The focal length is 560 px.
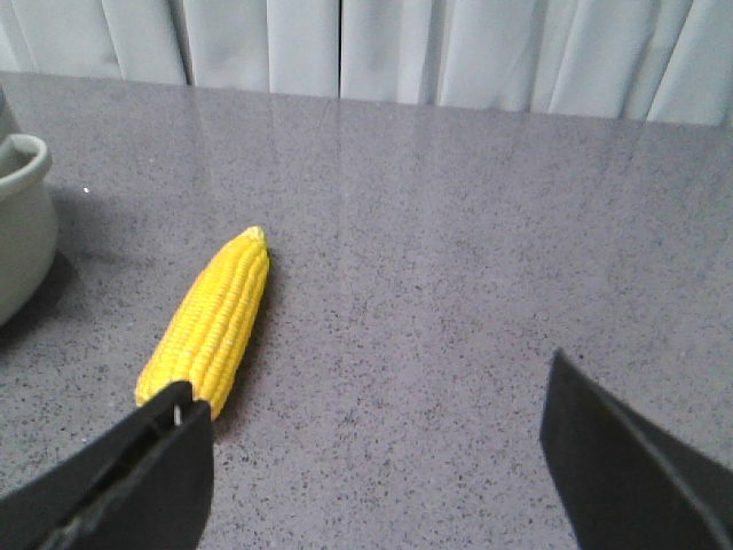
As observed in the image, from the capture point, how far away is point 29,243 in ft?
1.22

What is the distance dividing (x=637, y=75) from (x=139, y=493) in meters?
0.75

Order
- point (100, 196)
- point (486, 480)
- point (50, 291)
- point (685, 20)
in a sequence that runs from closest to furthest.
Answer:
1. point (486, 480)
2. point (50, 291)
3. point (100, 196)
4. point (685, 20)

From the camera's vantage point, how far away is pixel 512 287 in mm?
450

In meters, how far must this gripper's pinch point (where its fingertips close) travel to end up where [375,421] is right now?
0.24

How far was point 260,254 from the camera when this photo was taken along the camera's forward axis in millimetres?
414

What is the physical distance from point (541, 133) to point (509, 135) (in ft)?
0.14

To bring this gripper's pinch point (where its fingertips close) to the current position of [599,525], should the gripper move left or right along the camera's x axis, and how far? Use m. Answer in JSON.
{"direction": "right", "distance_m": 0.035}

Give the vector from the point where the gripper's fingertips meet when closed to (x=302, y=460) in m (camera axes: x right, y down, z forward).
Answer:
(-0.038, 0.081, 0.207)

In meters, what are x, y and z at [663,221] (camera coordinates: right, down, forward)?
(0.282, -0.038, 0.533)

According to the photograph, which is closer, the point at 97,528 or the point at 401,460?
the point at 97,528

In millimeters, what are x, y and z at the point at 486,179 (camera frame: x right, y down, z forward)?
(126, -85, 581)

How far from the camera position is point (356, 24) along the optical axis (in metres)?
0.67

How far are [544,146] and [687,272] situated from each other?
231mm

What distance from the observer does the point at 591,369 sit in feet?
1.27

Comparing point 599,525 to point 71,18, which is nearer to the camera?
point 599,525

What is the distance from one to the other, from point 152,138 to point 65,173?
10.2cm

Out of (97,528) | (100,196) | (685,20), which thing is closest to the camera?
(97,528)

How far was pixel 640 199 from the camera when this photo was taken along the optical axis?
1.841 ft

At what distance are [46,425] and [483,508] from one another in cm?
25.5

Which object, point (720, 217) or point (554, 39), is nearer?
point (720, 217)

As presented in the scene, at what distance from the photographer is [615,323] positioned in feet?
1.39

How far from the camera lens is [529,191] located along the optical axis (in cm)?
56.6

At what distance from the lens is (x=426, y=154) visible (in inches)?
24.42

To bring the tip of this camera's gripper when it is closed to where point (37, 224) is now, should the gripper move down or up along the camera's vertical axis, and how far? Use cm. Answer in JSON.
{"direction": "up", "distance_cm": 5.7}

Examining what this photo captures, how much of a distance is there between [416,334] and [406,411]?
2.68 inches

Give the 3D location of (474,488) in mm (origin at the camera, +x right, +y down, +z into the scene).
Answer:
(62, 126, 315)
